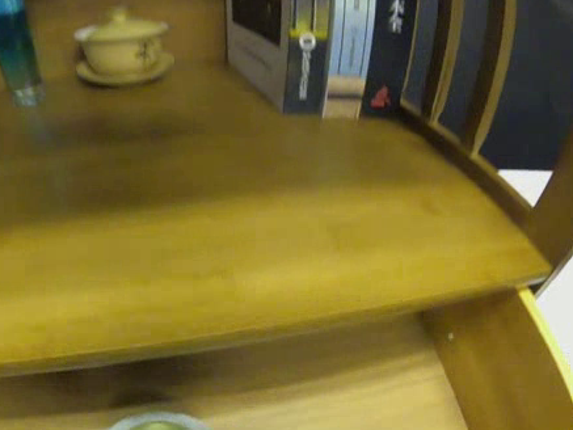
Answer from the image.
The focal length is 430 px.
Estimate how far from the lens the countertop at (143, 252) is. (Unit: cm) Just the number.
19.4

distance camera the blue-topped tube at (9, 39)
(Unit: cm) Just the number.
28.3

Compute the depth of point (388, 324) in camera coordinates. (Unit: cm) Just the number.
33.4

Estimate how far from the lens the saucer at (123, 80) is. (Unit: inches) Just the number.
13.8

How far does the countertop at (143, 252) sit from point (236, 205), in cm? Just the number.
6.2

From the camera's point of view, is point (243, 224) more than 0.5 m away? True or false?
False.

